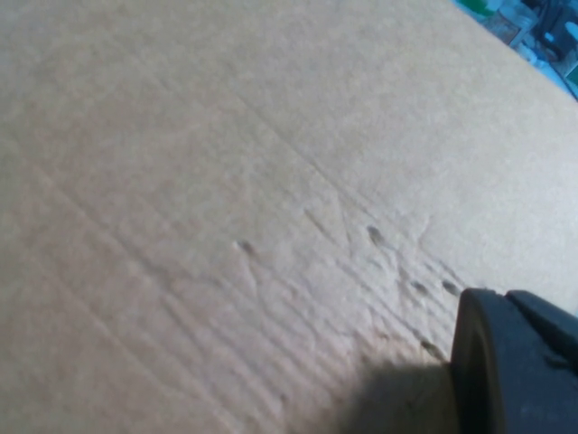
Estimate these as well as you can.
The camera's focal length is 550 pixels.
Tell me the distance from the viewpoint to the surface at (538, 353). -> 0.092 m.
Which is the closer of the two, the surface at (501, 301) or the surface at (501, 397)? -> The surface at (501, 397).
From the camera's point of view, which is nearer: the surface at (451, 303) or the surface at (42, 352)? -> The surface at (42, 352).
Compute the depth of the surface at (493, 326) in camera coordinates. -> 0.100 m.
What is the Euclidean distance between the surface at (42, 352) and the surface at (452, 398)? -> 0.082 m.
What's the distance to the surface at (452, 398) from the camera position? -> 0.118 m.
